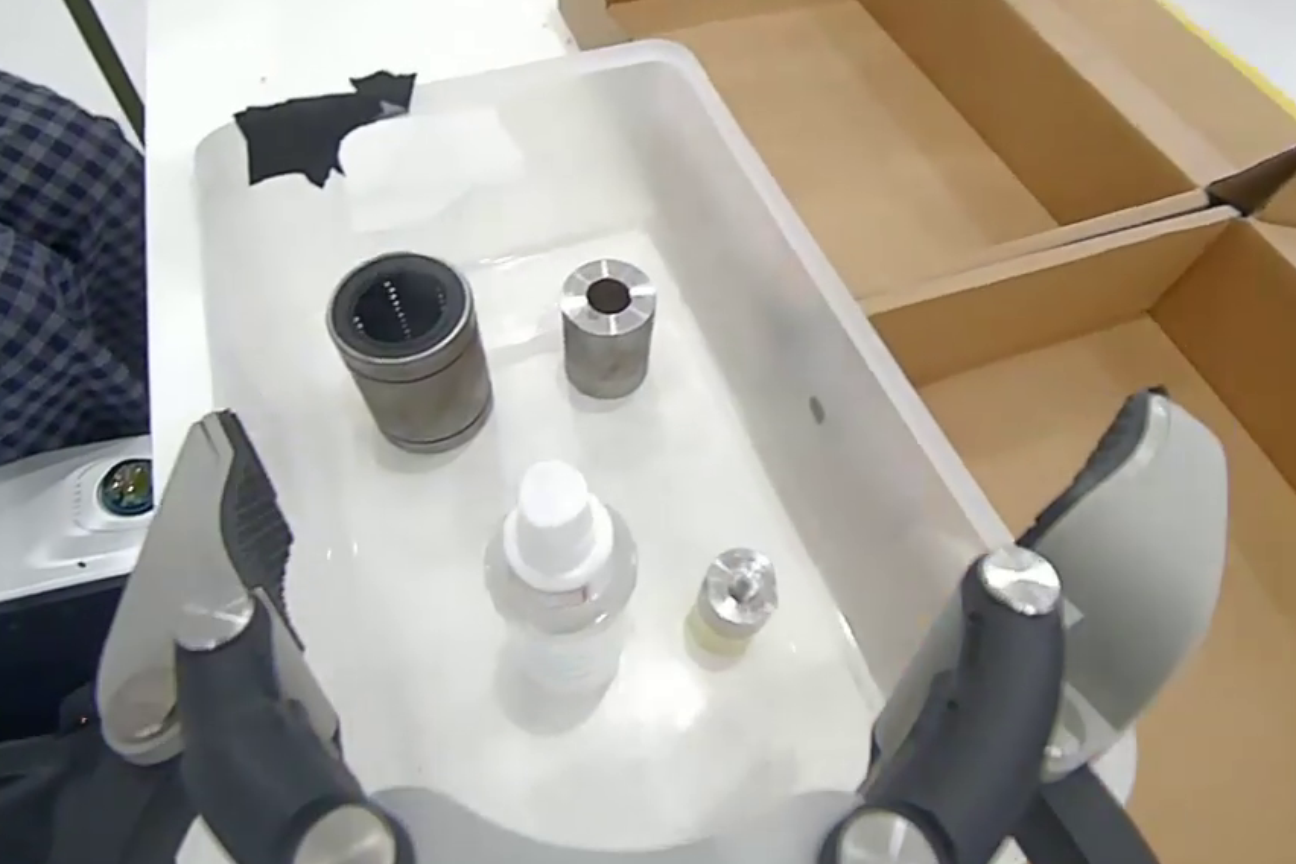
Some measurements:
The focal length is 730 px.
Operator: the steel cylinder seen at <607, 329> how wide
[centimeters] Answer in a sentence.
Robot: Measured across, the steel cylinder seen at <607, 329> comes to 4 cm.
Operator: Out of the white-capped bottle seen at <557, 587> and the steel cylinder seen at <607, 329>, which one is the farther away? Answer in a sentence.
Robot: Comparing the steel cylinder seen at <607, 329> and the white-capped bottle seen at <557, 587>, the more distant object is the steel cylinder.
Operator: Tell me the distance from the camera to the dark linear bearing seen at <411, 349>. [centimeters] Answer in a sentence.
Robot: The dark linear bearing seen at <411, 349> sits 25 cm from the camera.
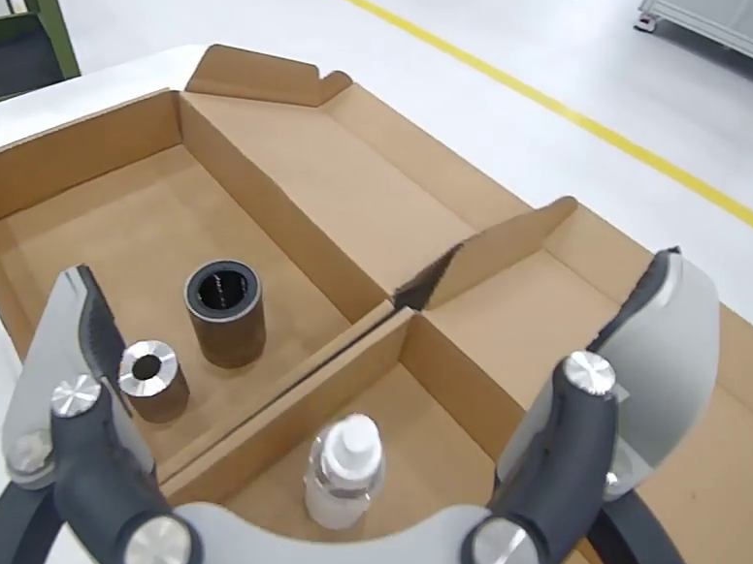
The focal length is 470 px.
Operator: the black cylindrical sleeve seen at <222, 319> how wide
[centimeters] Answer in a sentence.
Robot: Measured across, the black cylindrical sleeve seen at <222, 319> comes to 5 cm.
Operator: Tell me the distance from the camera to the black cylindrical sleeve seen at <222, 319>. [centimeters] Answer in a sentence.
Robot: The black cylindrical sleeve seen at <222, 319> sits 30 cm from the camera.
